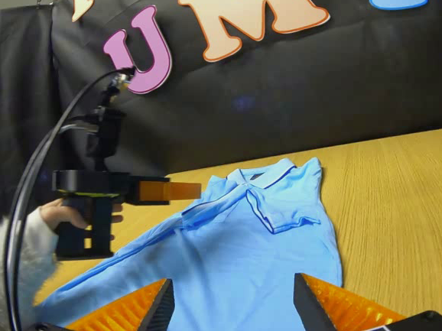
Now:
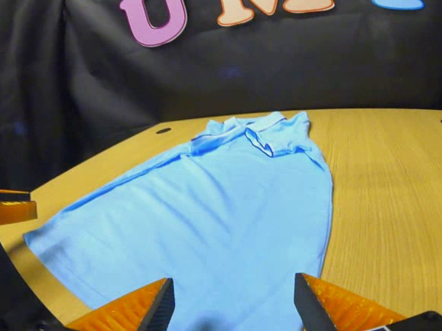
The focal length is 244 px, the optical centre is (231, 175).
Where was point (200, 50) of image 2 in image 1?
[194, 93]
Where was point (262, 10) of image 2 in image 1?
[250, 36]
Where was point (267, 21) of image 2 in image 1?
[258, 48]
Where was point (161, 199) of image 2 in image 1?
hidden
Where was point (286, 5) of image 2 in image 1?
[275, 26]
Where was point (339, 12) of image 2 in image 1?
[338, 24]
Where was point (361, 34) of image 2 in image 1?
[367, 45]
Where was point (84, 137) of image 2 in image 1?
hidden
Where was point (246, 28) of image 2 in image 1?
[237, 60]
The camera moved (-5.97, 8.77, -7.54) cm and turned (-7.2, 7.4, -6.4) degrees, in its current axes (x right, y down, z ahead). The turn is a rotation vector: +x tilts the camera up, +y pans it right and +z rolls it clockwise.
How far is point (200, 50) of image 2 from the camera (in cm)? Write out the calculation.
Same point in image 1: (194, 93)
Lens distortion: too large to triangulate
Depth ≈ 69.8 cm
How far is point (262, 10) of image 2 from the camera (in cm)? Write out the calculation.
Same point in image 1: (250, 36)
Lens distortion: too large to triangulate
Depth ≈ 56.2 cm
